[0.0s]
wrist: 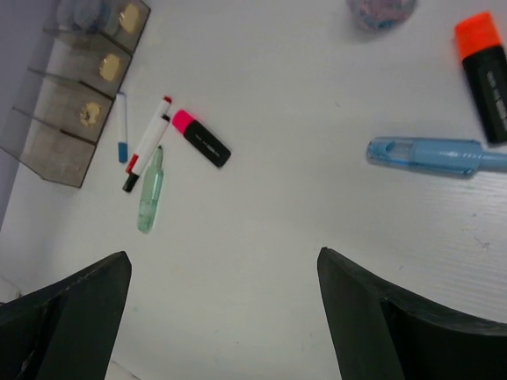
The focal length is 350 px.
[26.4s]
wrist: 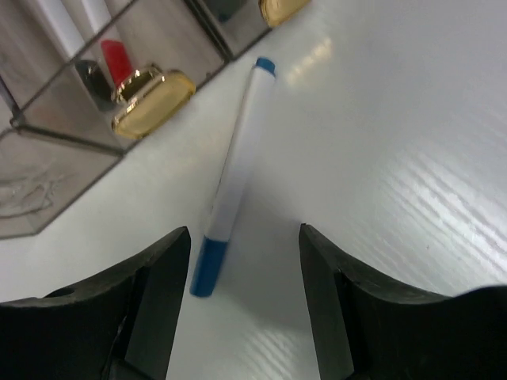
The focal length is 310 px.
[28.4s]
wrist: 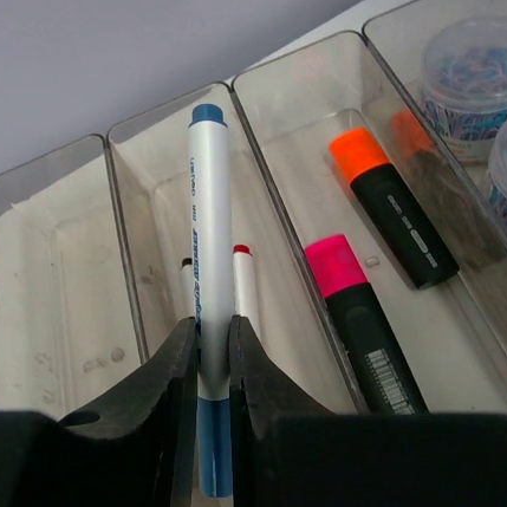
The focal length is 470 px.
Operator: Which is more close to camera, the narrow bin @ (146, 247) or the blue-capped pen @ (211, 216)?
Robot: blue-capped pen
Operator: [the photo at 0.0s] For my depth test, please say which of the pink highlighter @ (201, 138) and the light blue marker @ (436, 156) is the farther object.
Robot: pink highlighter
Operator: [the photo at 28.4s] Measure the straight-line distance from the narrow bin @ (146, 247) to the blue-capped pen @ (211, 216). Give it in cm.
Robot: 13.0
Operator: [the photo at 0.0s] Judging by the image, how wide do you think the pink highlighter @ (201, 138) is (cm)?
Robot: 2.6
